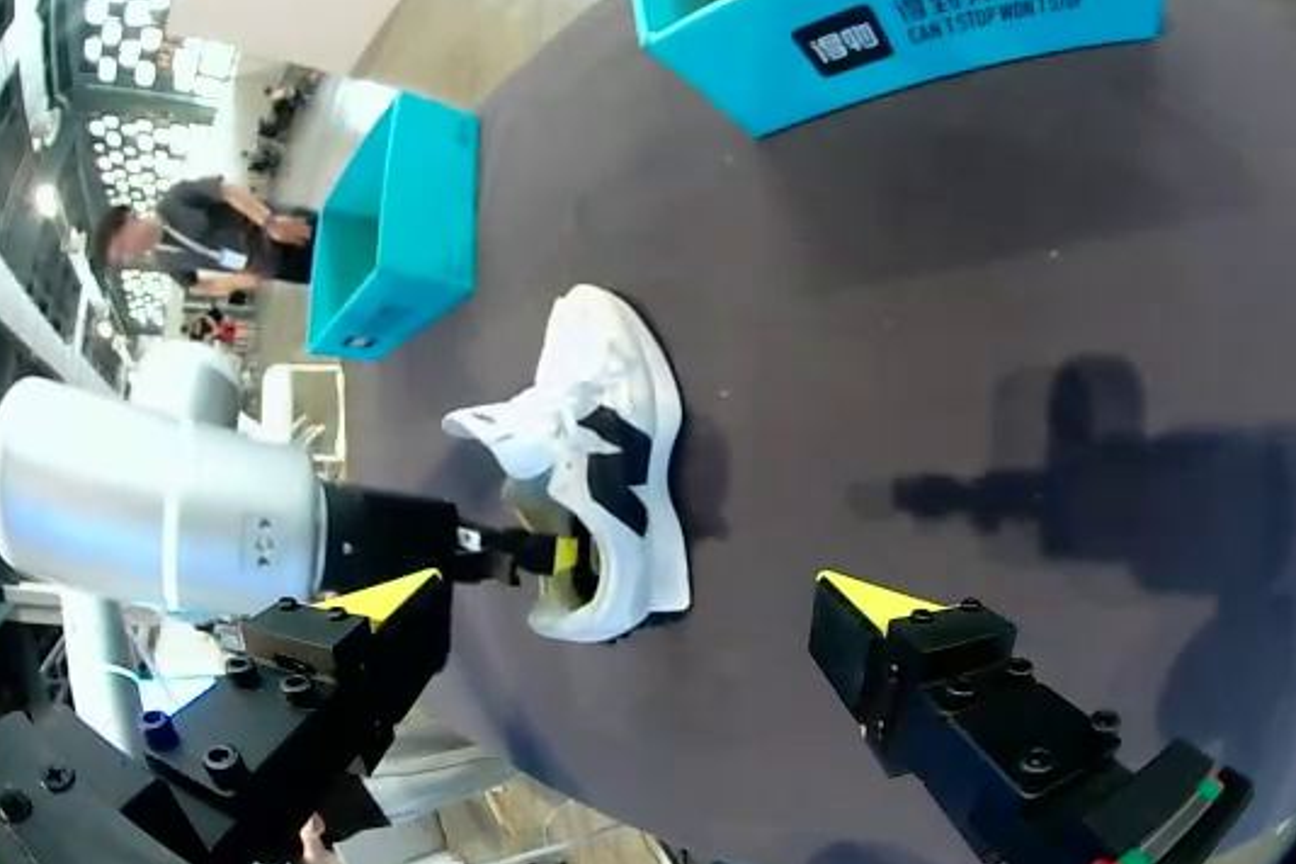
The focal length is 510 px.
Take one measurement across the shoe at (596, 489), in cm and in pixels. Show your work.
True size ~ 22.3 cm
Endpoints: (538, 357), (651, 612)
Size in the image = sqrt((651 - 538)**2 + (612 - 357)**2) = 279 px
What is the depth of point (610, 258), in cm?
46.9
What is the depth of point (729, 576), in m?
0.370
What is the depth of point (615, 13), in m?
0.490
